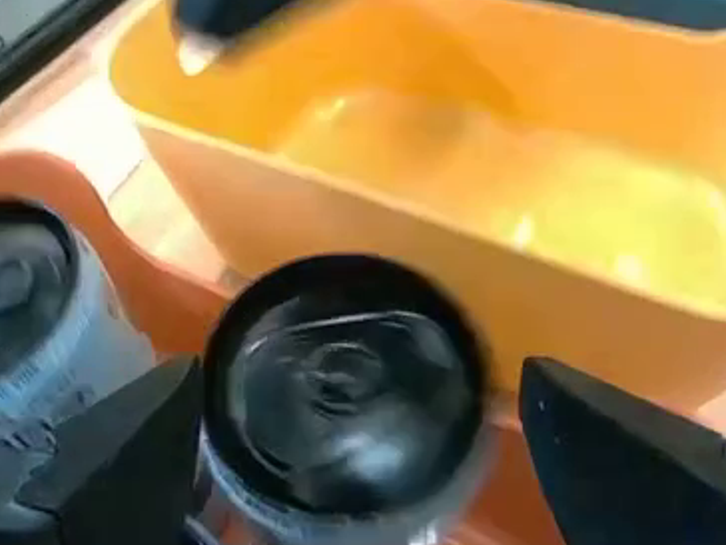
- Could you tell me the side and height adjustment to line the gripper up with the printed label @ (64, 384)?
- left 63 mm, then down 17 mm
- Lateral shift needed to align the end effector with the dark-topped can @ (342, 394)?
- left 3 mm
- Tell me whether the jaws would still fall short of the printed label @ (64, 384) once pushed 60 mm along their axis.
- no
